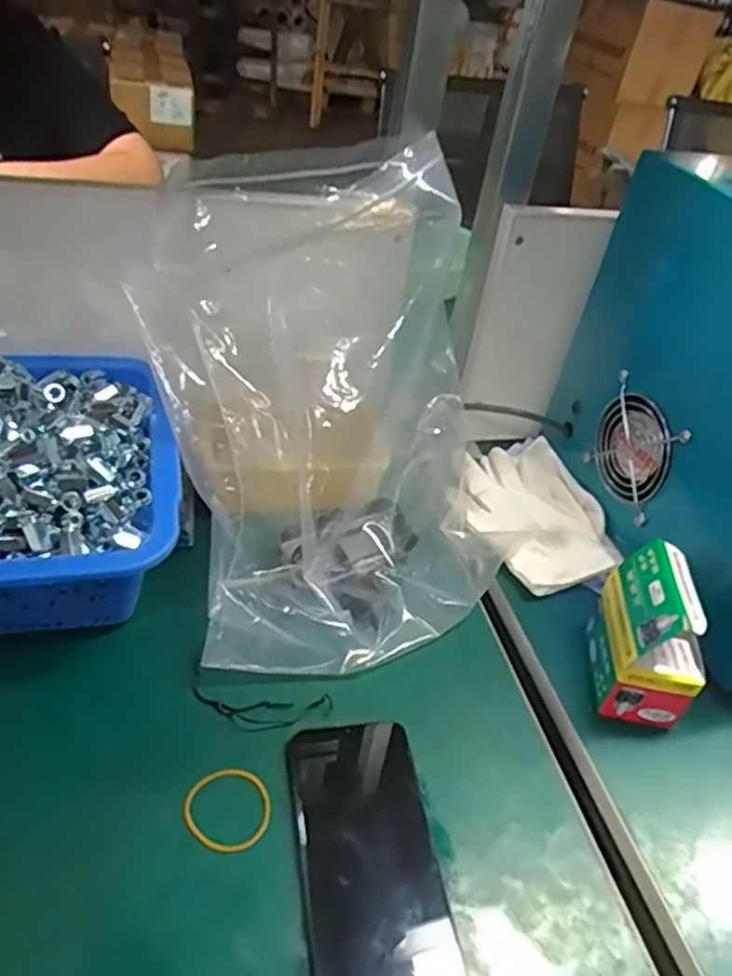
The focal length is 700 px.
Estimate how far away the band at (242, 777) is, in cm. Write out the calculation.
Opposite edges: (182, 811), (271, 811)
Actual size ≈ 5.0 cm
Size in pixels = 271 - 182 = 89 px
Distance from the camera = focal length · actual size / size in pixels = 700 · 5.0 / 89 = 39.3 cm
